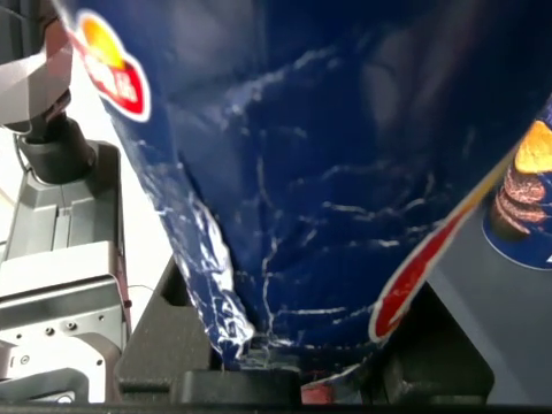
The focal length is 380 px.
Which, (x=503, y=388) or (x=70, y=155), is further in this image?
(x=70, y=155)

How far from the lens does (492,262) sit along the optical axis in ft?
0.918

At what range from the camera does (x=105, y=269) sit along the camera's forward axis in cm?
42.4

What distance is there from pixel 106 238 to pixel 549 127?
441mm

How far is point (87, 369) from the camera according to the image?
1.208 ft

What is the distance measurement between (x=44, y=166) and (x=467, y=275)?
495 mm

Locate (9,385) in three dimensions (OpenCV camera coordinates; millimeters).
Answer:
(-265, 178, 355)

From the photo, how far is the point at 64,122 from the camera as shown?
1.508 feet

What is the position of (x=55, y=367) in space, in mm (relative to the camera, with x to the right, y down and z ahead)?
(-225, 165, 370)

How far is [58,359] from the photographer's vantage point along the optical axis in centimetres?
37.5

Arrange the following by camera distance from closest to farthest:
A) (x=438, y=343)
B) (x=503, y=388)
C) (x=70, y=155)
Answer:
(x=438, y=343) → (x=503, y=388) → (x=70, y=155)

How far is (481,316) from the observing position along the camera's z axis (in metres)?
0.256

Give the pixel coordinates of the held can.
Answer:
(344, 173)

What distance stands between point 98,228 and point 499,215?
0.427m

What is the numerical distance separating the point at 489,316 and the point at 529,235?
0.194 feet

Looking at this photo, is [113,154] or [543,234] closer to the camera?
[543,234]

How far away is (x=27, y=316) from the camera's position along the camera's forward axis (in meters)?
0.410

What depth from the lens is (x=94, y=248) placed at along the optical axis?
0.444 meters
